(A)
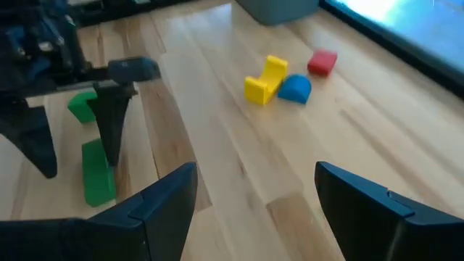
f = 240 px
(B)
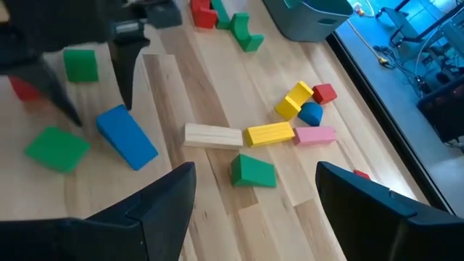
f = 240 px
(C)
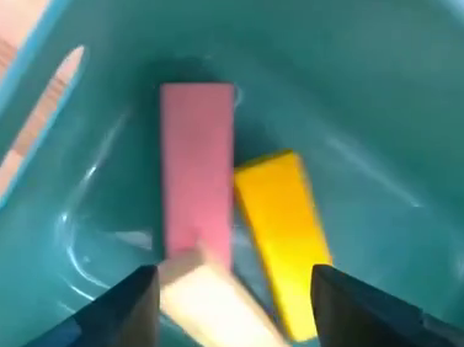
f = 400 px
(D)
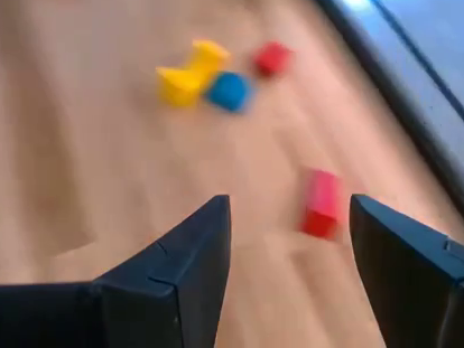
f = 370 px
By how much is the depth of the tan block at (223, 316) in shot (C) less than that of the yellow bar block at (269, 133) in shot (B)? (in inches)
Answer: 7.1 in
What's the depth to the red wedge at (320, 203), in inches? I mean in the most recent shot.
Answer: 12.1 in
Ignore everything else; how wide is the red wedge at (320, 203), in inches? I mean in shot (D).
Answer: 1.2 in
